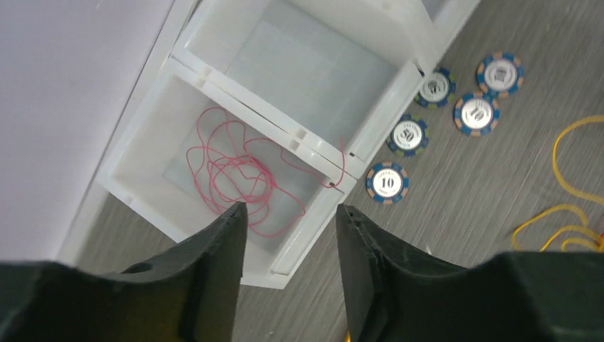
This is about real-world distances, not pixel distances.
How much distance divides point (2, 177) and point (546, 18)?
1.641 ft

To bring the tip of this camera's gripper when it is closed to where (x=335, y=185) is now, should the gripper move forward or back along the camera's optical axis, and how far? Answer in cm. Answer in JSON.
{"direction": "forward", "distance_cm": 10.6}

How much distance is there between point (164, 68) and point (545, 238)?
364 mm

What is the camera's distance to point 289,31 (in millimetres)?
306

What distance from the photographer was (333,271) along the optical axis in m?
0.305

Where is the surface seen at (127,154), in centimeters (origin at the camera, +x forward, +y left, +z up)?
(25.4, 14.5, 1.4)

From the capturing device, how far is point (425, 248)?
0.964 feet

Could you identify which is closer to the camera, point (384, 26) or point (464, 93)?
point (384, 26)

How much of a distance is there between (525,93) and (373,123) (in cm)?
15.1

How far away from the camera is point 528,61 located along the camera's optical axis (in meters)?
0.280

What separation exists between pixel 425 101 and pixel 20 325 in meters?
0.309

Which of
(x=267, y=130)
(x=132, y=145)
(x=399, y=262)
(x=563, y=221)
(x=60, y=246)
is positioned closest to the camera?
(x=399, y=262)

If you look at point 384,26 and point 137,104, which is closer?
point 384,26

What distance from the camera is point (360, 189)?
0.988ft

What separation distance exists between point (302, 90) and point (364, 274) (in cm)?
24.2

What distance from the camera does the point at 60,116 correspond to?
11.12 inches

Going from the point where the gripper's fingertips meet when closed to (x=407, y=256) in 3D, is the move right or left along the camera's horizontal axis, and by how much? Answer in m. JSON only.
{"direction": "right", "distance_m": 0.031}

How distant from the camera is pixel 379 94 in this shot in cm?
29.5

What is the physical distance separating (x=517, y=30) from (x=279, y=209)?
27.9cm

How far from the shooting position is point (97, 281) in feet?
0.131

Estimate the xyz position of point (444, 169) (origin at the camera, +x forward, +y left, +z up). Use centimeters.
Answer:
(29.1, -13.5, 0.2)

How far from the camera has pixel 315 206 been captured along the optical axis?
265mm

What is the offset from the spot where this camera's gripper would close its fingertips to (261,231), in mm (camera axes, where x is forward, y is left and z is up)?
(162, 38, -42)

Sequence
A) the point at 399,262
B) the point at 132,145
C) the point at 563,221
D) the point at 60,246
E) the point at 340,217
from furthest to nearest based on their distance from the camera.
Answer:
the point at 60,246, the point at 563,221, the point at 132,145, the point at 340,217, the point at 399,262

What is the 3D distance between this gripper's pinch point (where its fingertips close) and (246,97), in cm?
11.9

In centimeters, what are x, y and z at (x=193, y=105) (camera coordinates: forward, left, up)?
(29.7, 10.5, 6.4)

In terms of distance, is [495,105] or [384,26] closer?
[384,26]
